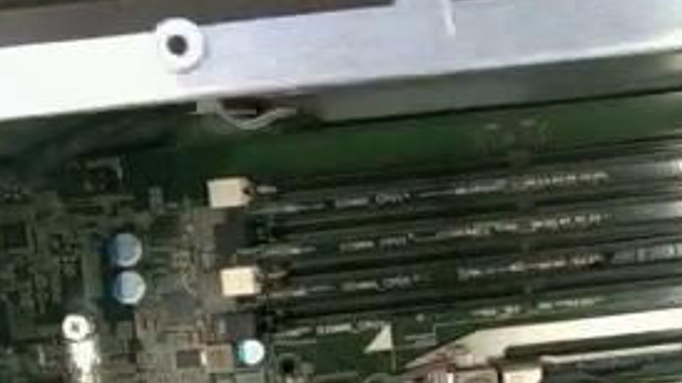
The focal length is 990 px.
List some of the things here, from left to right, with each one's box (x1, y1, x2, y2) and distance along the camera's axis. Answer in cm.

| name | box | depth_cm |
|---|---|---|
| blue capacitor | [107, 231, 144, 269] | 23.1 |
| blue capacitor | [110, 271, 147, 306] | 23.2 |

